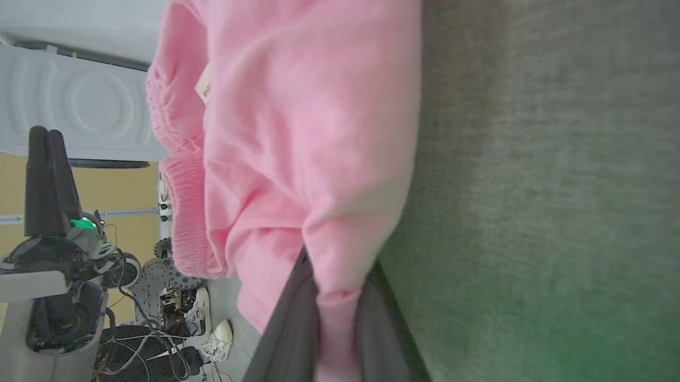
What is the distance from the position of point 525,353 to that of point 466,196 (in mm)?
46

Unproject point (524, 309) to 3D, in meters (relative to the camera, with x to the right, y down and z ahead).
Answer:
(0.050, 0.032, 0.069)

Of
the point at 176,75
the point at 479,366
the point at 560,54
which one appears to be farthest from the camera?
the point at 176,75

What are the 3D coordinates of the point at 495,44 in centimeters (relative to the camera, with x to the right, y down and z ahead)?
(4.0, -3.8, 6.5)

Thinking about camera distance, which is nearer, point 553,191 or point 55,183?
point 553,191

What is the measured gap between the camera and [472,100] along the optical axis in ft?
0.233

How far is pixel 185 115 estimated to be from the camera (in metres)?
0.144

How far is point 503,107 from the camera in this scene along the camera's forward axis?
6.6cm

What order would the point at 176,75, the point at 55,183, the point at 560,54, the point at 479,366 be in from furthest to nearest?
the point at 55,183, the point at 176,75, the point at 479,366, the point at 560,54

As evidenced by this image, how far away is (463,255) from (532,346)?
0.094 ft

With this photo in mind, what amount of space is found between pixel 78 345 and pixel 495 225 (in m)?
0.339

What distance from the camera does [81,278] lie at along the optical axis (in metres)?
0.208

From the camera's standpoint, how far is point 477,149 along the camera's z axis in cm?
7.2

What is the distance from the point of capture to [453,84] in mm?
74

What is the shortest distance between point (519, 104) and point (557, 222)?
30 millimetres

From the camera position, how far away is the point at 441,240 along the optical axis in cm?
8.3

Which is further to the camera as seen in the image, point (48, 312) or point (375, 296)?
point (48, 312)

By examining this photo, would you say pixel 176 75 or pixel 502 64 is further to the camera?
pixel 176 75

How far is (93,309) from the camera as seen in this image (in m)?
0.230

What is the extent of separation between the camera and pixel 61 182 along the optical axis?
0.666 feet

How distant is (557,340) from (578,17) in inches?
3.03

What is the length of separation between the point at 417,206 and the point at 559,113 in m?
0.045

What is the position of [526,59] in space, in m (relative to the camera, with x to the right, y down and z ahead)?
(0.045, -0.032, 0.061)
